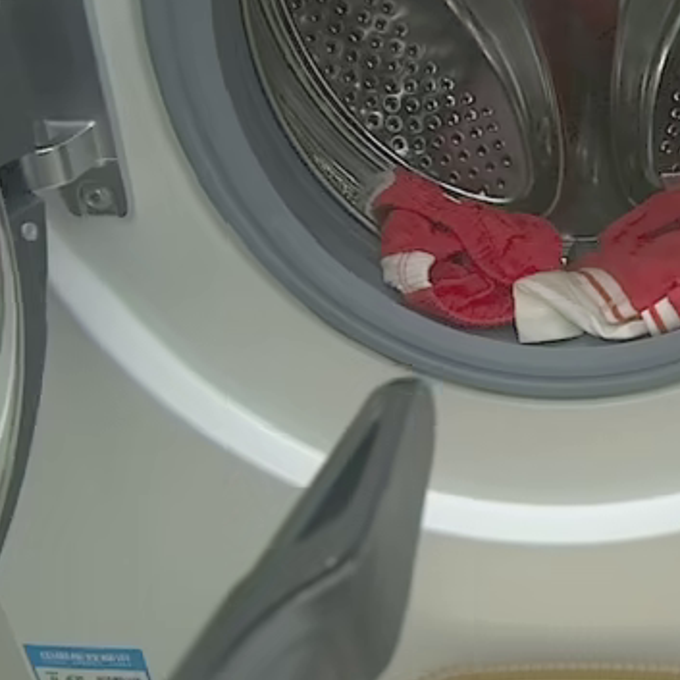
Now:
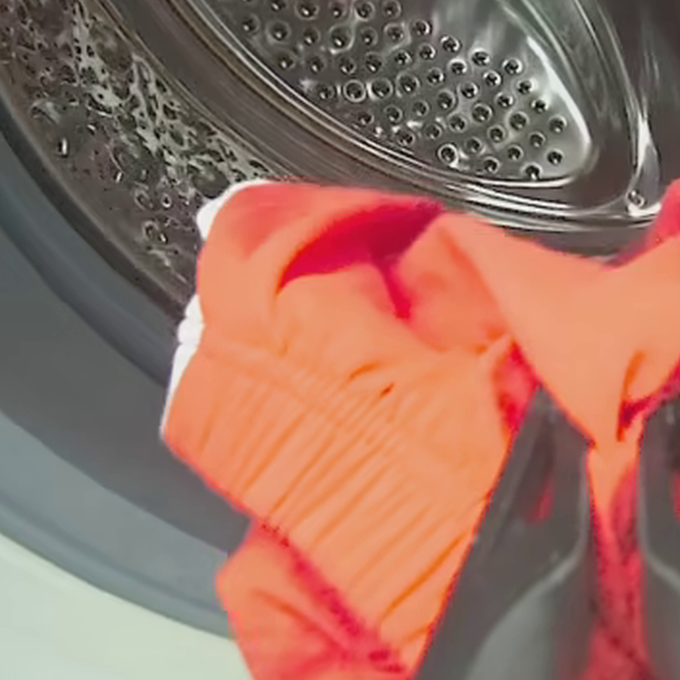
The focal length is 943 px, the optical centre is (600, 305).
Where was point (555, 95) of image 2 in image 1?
[511, 138]
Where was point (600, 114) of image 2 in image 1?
[540, 159]
